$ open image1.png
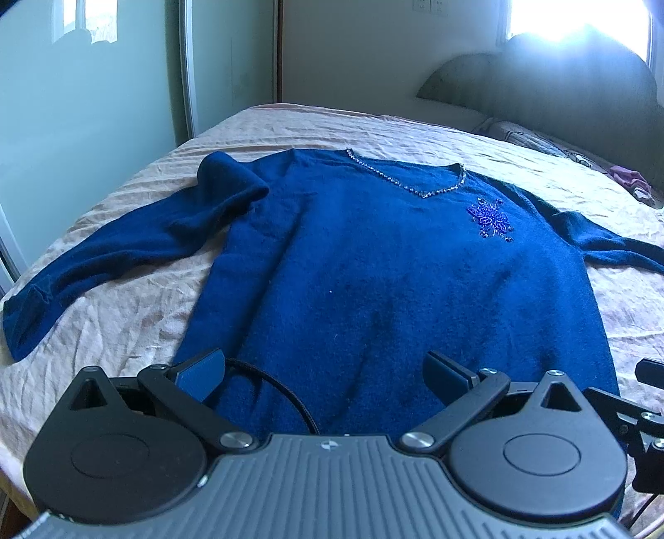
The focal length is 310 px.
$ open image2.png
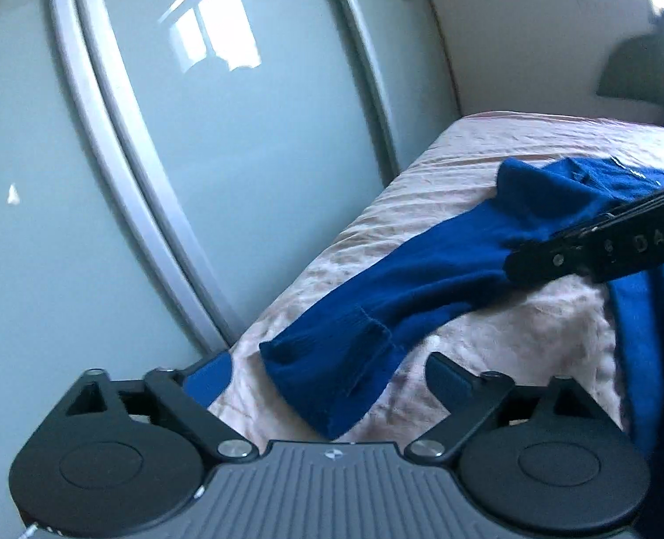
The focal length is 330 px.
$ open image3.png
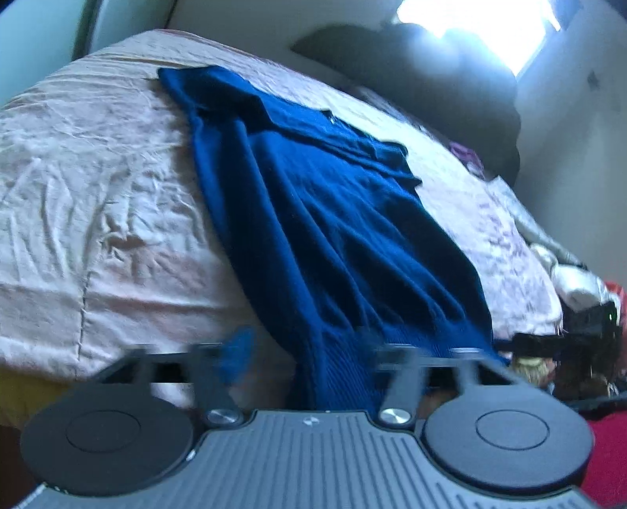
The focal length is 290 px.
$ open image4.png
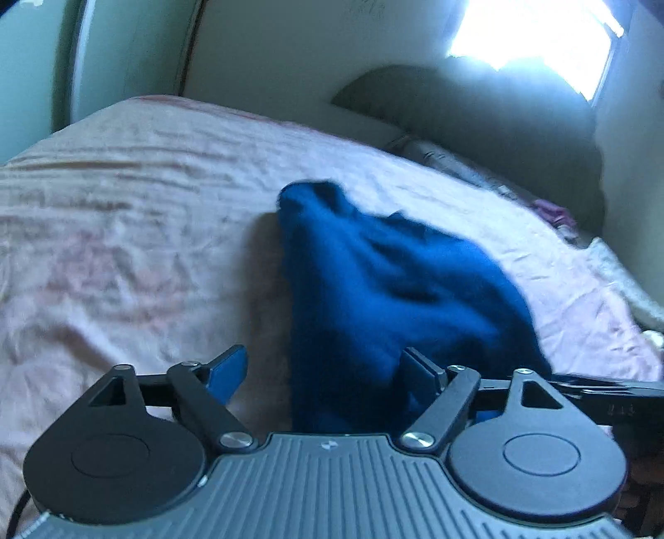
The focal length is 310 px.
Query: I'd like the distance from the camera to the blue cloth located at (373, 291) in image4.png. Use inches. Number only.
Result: 7.5
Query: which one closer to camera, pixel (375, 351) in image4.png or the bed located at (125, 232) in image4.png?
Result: pixel (375, 351) in image4.png
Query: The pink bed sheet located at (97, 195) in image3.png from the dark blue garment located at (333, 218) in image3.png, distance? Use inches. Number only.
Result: 7.9
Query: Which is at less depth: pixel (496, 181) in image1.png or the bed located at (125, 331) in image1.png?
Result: bed located at (125, 331) in image1.png
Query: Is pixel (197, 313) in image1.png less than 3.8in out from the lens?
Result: no
